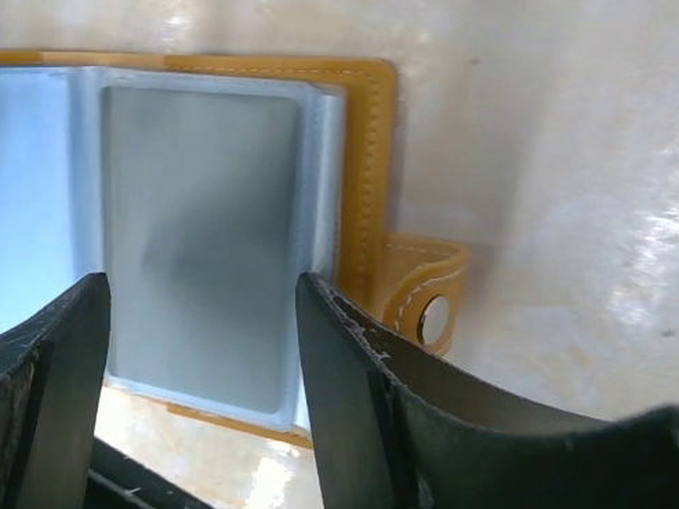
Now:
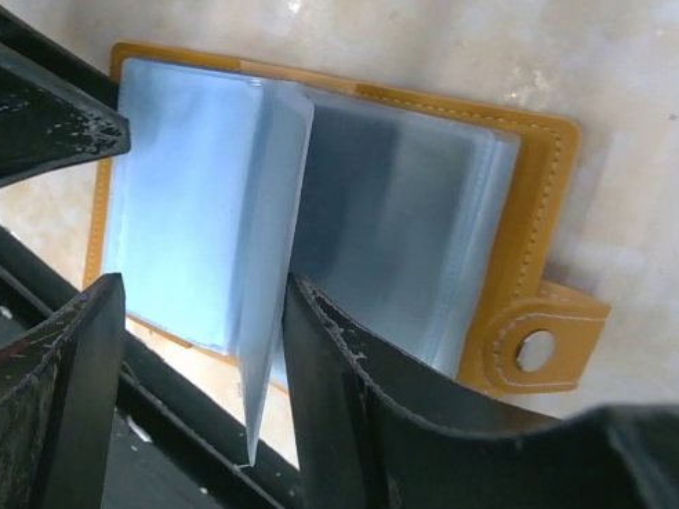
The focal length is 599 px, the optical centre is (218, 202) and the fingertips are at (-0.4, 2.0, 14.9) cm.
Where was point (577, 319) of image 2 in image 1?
[451, 276]
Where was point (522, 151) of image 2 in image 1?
[349, 102]
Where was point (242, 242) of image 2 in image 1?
[79, 248]
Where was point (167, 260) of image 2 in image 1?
[8, 285]
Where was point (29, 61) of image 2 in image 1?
out of view
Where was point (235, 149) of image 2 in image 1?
[53, 150]
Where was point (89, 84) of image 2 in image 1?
out of view
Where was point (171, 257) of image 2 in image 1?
[12, 281]
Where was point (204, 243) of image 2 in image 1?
[45, 258]
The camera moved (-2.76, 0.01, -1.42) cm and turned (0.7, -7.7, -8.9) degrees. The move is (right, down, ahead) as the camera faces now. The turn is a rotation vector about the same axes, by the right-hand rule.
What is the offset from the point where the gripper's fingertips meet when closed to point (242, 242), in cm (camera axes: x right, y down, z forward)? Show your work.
Same point in image 1: (79, 248)
Lens distortion: small
Corrected for the turn = (79, 248) rotated by (-0.7, 7.7, 8.9) degrees = (156, 239)
Shift in x = 156 - 242 = -86 px
Pixels from centre = 156 - 218 = -62 px
Depth = (focal length × move right - pixels from centre × move ahead) / shift = (599 × (-2.76) - (-62) × (-1.42)) / (-86) = (-1653.24 - 88.04) / (-86) = -1741.28 / (-86) = 20.2 cm
Right of the camera = (x - centre x) × depth / focal length = (242 - 218) × 20.2 / 599 = 0.8 cm
Down from the camera = (y - centre y) × depth / focal length = (242 - 202) × 20.2 / 599 = 1.3 cm
Offset = (right, down, depth) - fingertips = (0.8, 1.3, 20.2) - (-0.4, 2.0, 14.9) = (1.2, -0.7, 5.3) cm
Would closing now pinch that exact spot? no
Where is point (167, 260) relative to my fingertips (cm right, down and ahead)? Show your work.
Same point in image 1: (8, 285)
Lens distortion: small
Corrected for the turn = (8, 285) rotated by (-0.7, 7.7, 8.9) degrees = (84, 263)
Shift in x = 84 - 167 = -83 px
Pixels from centre = 84 - 218 = -134 px
Depth = (focal length × move right - pixels from centre × move ahead) / shift = (599 × (-2.76) - (-134) × (-1.42)) / (-83) = (-1653.24 - 190.28) / (-83) = -1843.52 / (-83) = 22.2 cm
Right of the camera = (x - centre x) × depth / focal length = (167 - 218) × 22.2 / 599 = -1.9 cm
Down from the camera = (y - centre y) × depth / focal length = (260 - 202) × 22.2 / 599 = 2.1 cm
Offset = (right, down, depth) - fingertips = (-1.9, 2.1, 22.2) - (-0.4, 2.0, 14.9) = (-1.5, 0.1, 7.3) cm
Would closing now pinch that exact spot? no
